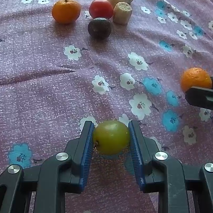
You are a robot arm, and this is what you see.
**Question:** will need to grip the dark plum @ column 99, row 28, how wide is it
(in cm) No need to be exact.
**Answer:** 3

